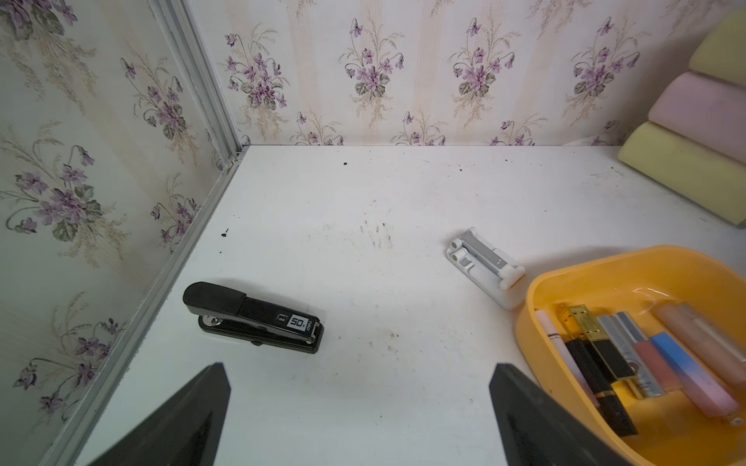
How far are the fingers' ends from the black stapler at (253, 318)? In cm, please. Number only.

22

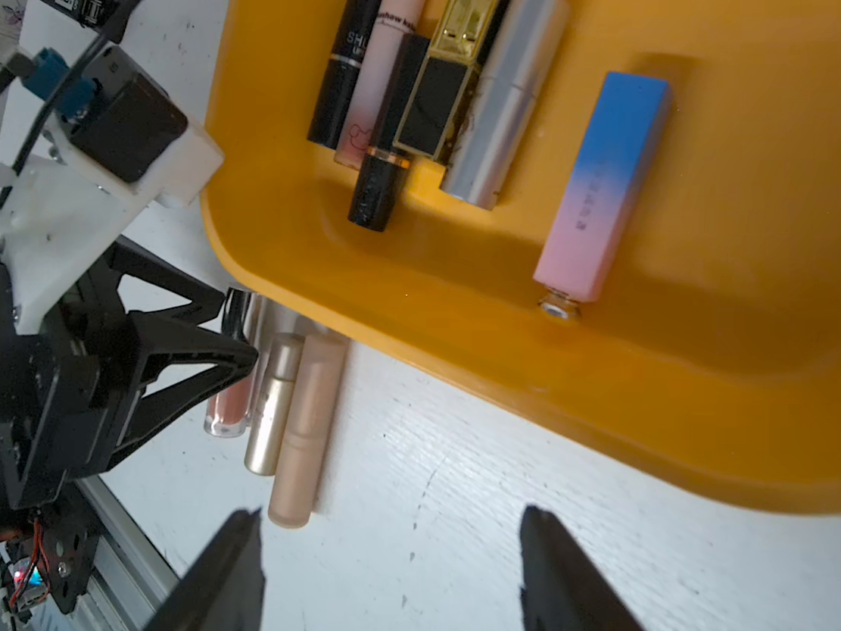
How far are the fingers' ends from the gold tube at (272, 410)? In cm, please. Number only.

16

